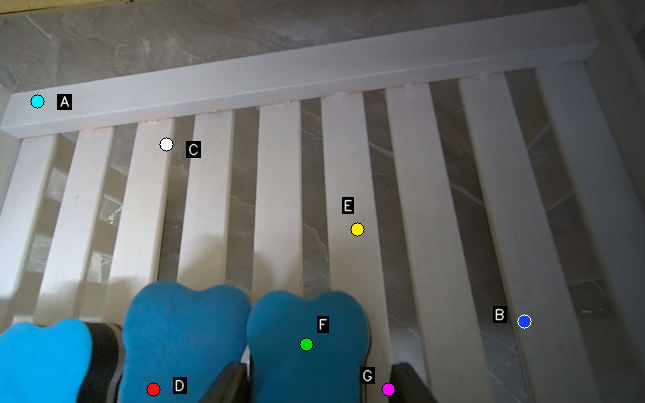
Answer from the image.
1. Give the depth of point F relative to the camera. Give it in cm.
9.0 cm
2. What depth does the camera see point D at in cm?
9.4 cm
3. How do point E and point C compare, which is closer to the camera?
point E
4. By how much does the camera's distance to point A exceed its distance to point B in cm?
4.6 cm
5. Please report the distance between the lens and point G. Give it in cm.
9.3 cm
